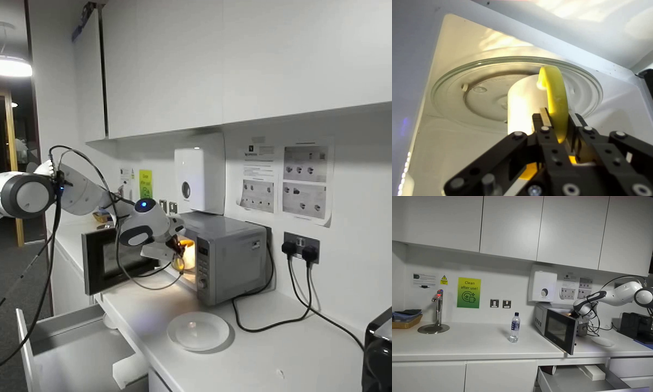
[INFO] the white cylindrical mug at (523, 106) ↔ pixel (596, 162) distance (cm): 10.3
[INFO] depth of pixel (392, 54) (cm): 13.0
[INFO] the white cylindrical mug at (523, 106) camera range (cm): 19.4
